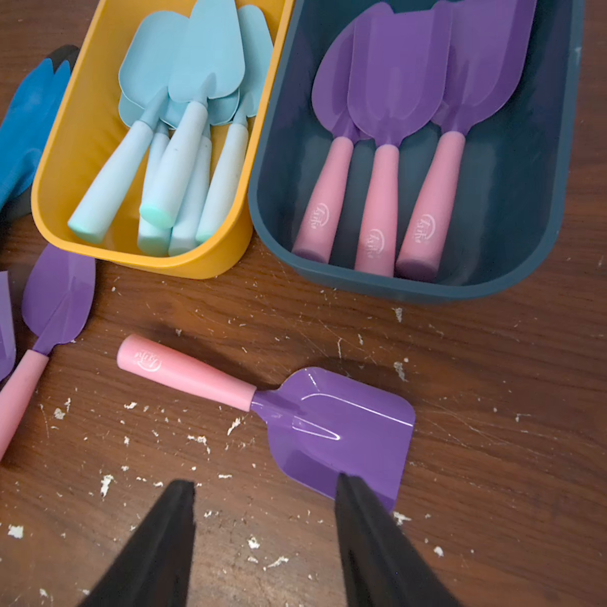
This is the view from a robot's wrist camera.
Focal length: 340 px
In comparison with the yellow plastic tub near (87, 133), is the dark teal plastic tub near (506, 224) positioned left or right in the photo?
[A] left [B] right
[B] right
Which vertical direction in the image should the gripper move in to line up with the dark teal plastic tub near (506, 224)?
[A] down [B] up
[B] up
